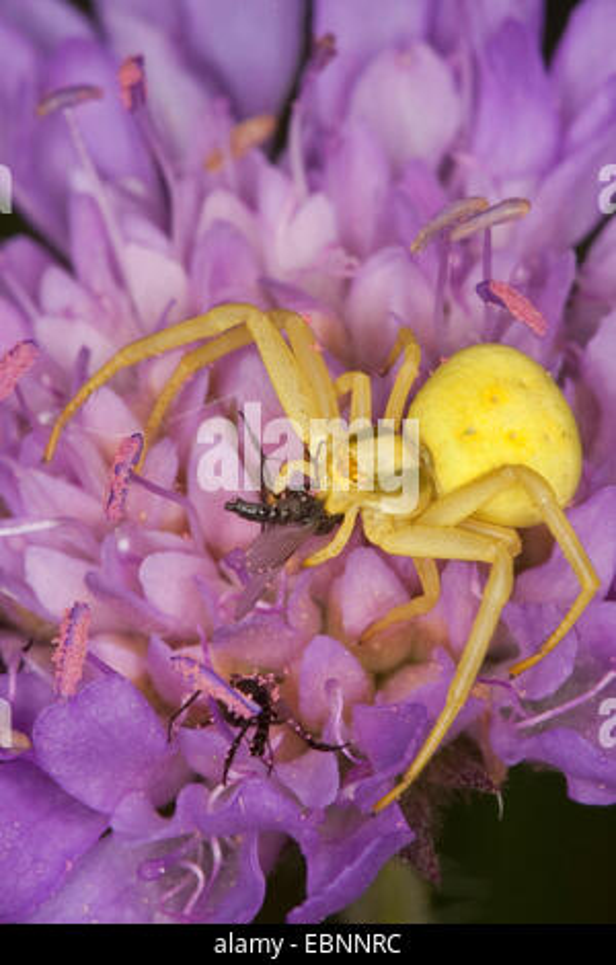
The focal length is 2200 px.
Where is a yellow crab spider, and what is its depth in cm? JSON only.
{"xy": [460, 465], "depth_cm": 7.5}
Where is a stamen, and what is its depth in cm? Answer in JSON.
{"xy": [91, 171], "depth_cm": 8.6}
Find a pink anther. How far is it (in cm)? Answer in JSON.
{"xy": [70, 649], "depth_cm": 7.1}
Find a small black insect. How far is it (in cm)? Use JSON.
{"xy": [255, 717], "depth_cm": 7.1}
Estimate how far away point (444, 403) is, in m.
0.075
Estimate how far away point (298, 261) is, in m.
0.085
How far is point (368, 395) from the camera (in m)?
0.077
